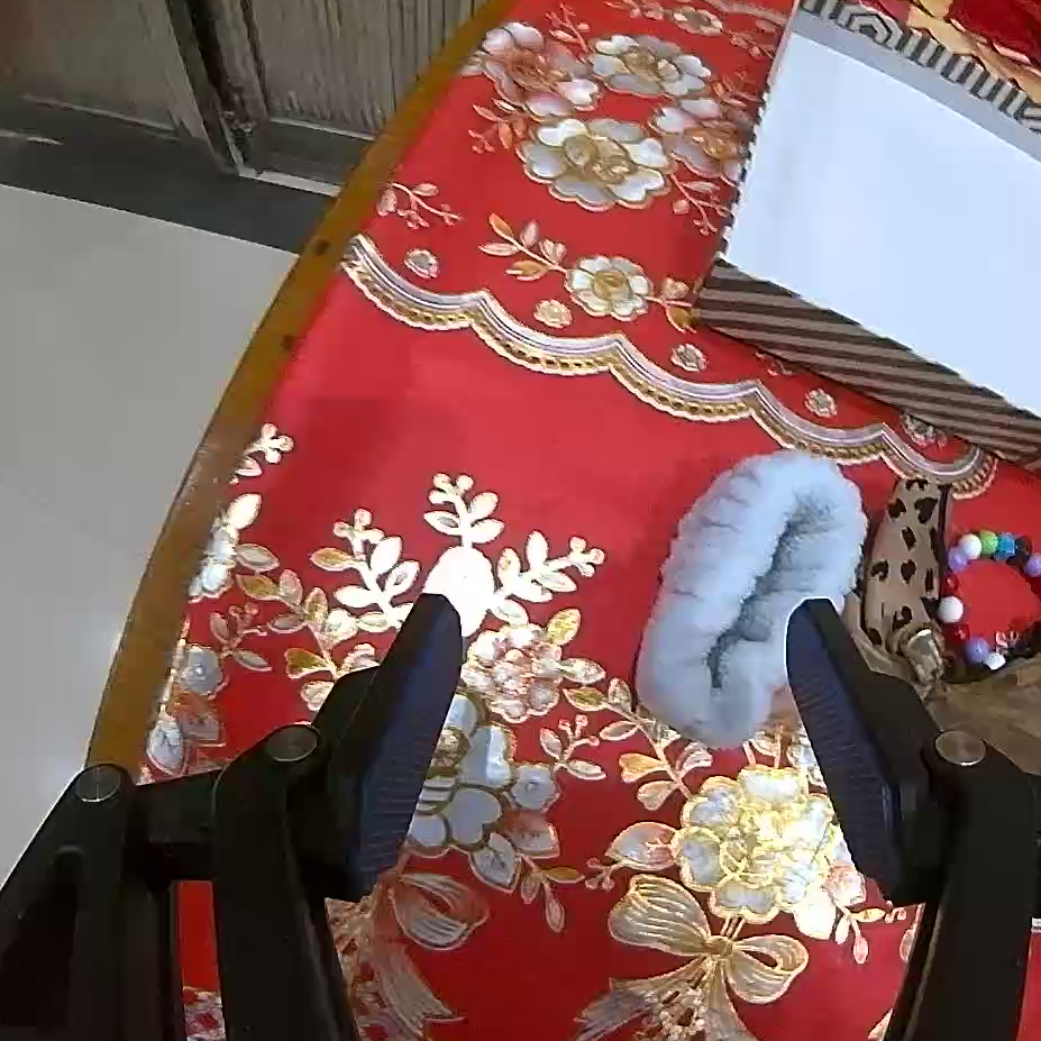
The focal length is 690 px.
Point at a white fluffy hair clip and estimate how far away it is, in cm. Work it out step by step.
Position in the image: (776, 532)
Opposite edges: (662, 718), (825, 461)
Apparent span = sqrt((825 - 662)**2 + (718 - 461)**2) = 304 px
True span ~ 8.1 cm
Depth = focal length * true span / apparent span = 690 * 8.1 / 304 = 18.4 cm
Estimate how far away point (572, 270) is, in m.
0.249
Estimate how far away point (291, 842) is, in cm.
6.0
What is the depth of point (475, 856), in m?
0.173
